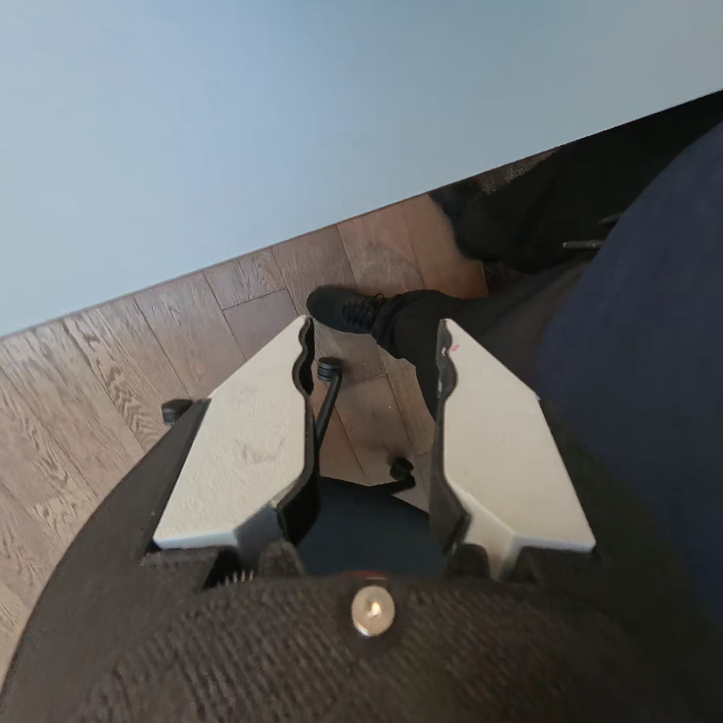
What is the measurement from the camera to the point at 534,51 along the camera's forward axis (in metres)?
0.16

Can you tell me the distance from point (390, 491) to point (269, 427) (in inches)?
38.17

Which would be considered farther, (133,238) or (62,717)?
(133,238)

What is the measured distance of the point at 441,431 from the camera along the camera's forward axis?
0.272ft

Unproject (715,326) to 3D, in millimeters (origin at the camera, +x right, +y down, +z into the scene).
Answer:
(134, -13, 131)

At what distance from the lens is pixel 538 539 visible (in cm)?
6.1

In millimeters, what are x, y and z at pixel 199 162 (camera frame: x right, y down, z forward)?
(-66, -82, 154)

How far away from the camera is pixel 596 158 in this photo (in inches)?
15.31

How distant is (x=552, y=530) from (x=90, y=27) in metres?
0.21

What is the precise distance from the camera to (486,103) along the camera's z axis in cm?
16.1

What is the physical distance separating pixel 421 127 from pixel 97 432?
3.558 ft

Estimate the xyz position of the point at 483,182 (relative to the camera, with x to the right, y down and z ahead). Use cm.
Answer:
(30.1, -43.2, 86.4)

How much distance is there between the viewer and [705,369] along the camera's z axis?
0.418 feet

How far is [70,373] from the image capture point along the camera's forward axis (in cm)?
89.8

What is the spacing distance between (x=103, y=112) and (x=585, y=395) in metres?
0.23

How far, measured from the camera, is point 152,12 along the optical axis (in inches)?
5.41

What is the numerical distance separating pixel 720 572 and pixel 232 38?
9.84 inches

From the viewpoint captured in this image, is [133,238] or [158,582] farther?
[133,238]

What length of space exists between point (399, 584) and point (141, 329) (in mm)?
989

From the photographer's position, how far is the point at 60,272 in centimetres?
15.9
